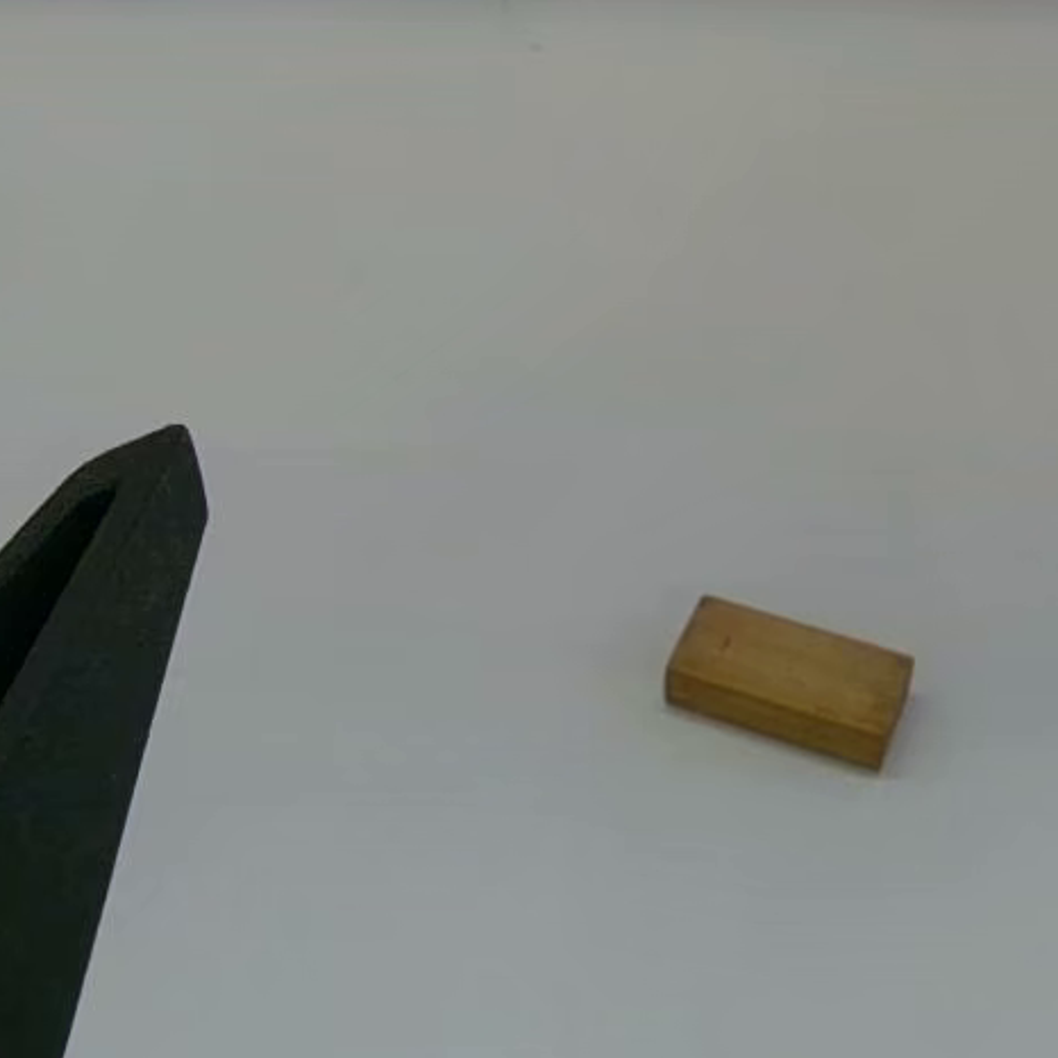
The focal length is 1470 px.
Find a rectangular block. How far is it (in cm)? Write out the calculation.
Pixel: (786, 677)
Edge pixels: (676, 647), (901, 717)
Size in the image = √((901 − 676)² + (717 − 647)²) = 236 px
True size ≈ 5.7 cm
Depth = focal length × true size ÷ size in the image = 1470 × 5.7 ÷ 236 = 35.5 cm
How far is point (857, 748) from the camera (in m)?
0.353
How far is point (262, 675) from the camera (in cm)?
38.2
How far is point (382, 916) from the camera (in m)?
0.334
